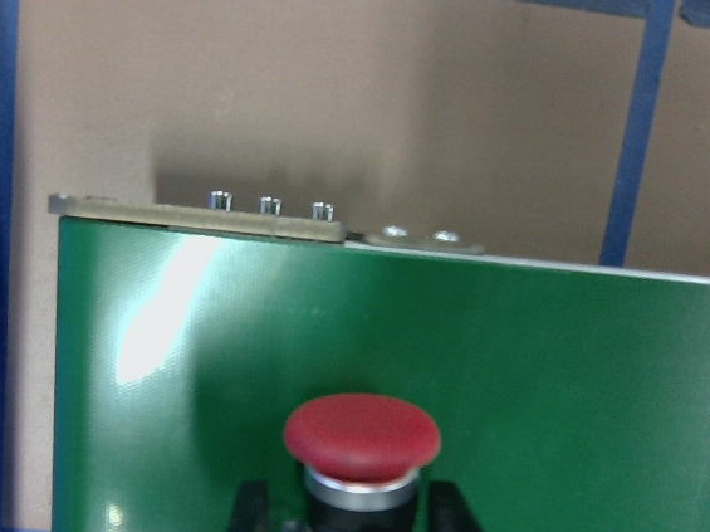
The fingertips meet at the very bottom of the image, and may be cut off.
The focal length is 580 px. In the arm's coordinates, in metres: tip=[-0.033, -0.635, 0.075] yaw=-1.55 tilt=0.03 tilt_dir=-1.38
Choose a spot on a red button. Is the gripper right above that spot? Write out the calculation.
Red button: pixel (371, 439)
Where the gripper would land: (356, 513)
Gap right in the image ≈ 0.003 m
Gap up in the image ≈ 0.027 m
Image right, in the arm's axes = (cos(yaw), sin(yaw)) = (cos(-1.55), sin(-1.55)) = (0.021, -1.000)
Image up, in the arm's axes = (-sin(yaw), cos(yaw)) = (1.000, 0.021)
Move = gap right · image right + gap up · image up = 0.003 · (0.021, -1.000) + 0.027 · (1.000, 0.021) = (0.027, -0.002) m
New position = tip + move = (-0.033, -0.635) + (0.027, -0.002) = (-0.006, -0.637) m
Length of the move = √(0.027² + (-0.002)²) = 0.027 m
Lined up (within 0.02 m)? 0.027 ≥ 0.02, so no
